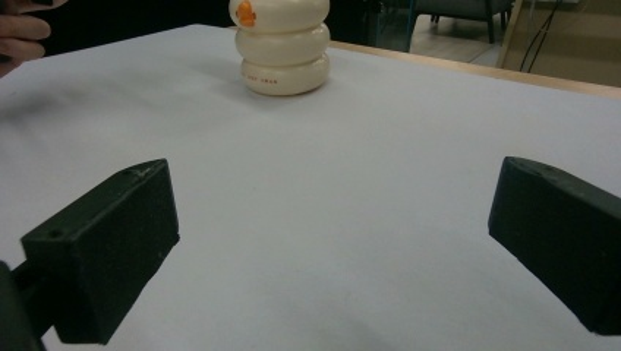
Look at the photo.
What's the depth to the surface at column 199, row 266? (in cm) roughly 17.0 centimetres
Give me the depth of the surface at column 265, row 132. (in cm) roughly 28.6 centimetres
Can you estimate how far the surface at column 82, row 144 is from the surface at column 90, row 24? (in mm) roughly 565 millimetres
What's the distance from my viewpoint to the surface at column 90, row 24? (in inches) roughly 26.8 inches
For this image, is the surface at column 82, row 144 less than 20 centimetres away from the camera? no
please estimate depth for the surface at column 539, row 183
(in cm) roughly 7.5 centimetres
